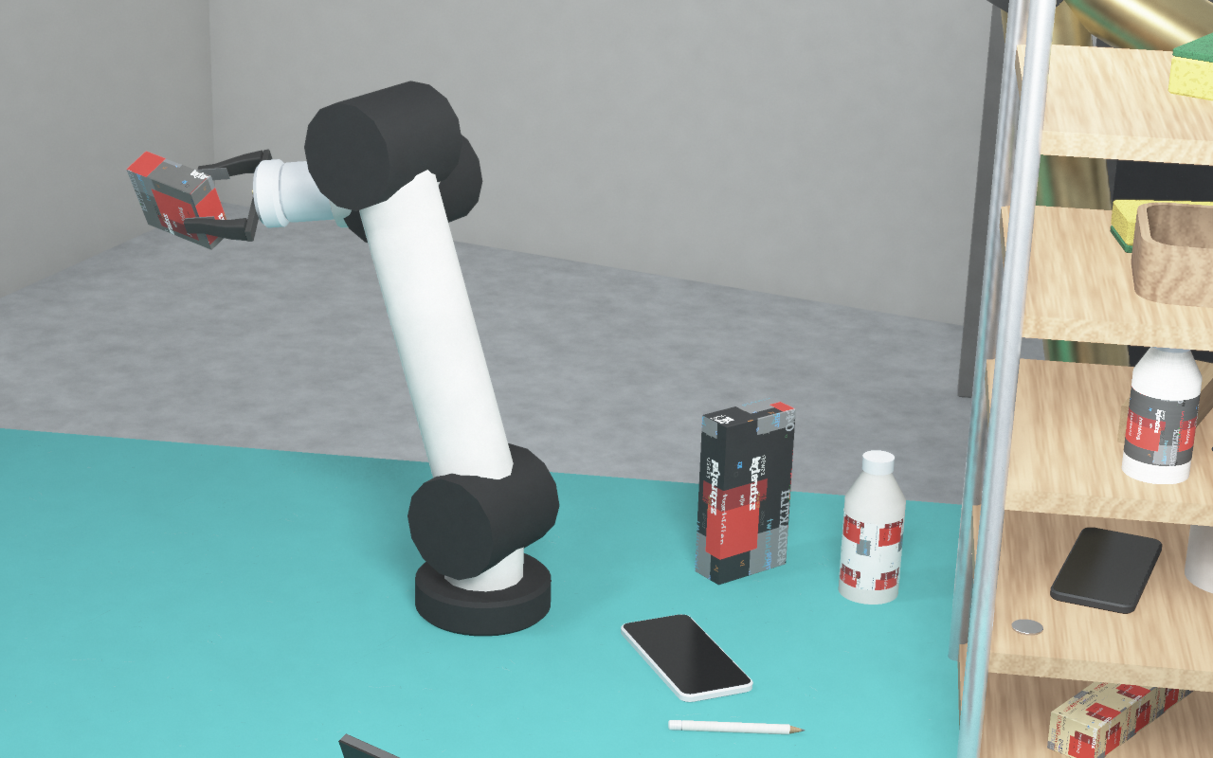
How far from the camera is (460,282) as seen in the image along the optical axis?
6.817ft

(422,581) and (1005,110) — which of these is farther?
(422,581)

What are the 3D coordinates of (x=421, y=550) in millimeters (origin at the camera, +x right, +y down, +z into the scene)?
(-172, 159, 2113)

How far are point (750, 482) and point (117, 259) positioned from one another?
320.6 cm

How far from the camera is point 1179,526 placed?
200.4 cm

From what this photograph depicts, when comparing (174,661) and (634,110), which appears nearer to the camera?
(174,661)

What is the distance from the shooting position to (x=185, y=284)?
4983mm

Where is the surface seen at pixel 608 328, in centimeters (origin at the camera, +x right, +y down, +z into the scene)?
(0.5, -10.7, 480.1)

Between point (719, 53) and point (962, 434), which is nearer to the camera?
point (962, 434)

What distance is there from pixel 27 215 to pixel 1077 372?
11.134 feet

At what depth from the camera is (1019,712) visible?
1.968 meters

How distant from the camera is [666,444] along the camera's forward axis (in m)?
4.213

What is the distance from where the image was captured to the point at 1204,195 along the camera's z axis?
139.97 inches

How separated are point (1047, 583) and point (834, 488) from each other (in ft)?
7.084

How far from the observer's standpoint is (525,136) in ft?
16.966

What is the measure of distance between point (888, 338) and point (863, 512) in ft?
8.732

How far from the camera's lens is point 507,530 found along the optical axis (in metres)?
2.078
